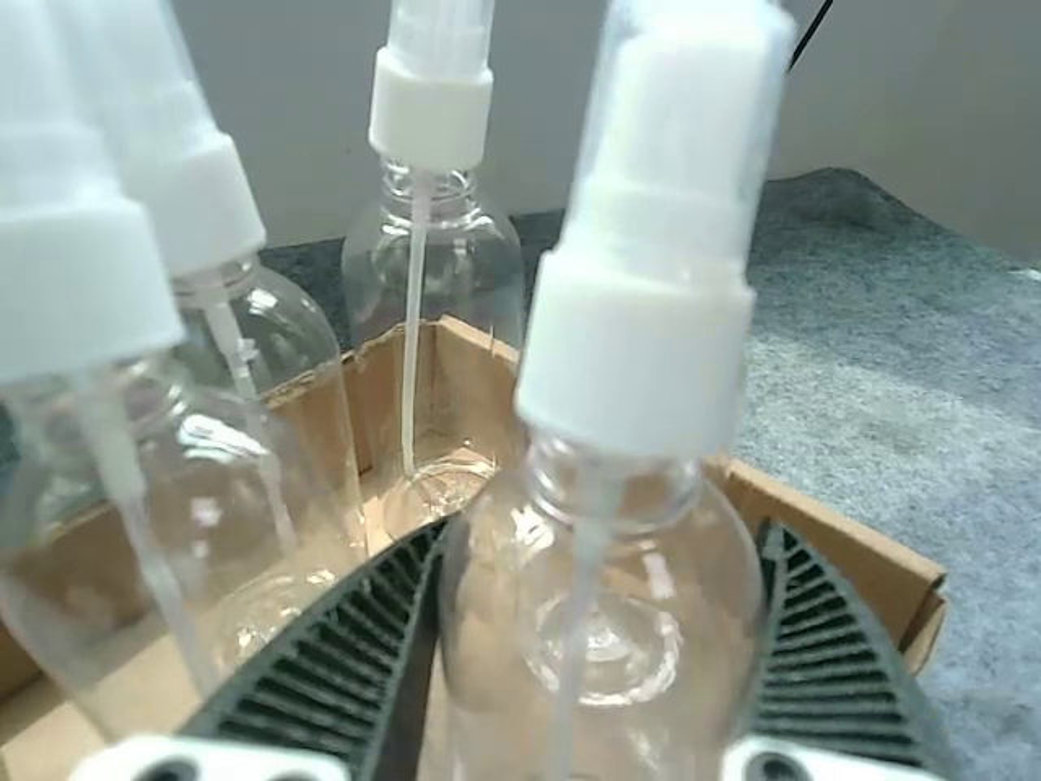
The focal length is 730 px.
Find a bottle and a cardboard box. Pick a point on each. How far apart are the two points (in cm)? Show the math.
Bottle: at (431, 256), depth ≈ 15.6 cm
Cardboard box: at (898, 581), depth ≈ 15.7 cm
Gap in the image plane ≈ 12.1 cm
Depth gap = 15.7 - 15.6 = 0.1 cm
Distance = √(gap in the image plane² + depth gap²) = √(12.1² + 0.1²) = 12.1 cm
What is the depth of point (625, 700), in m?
0.091
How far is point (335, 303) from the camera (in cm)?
31.2
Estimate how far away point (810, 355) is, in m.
0.294
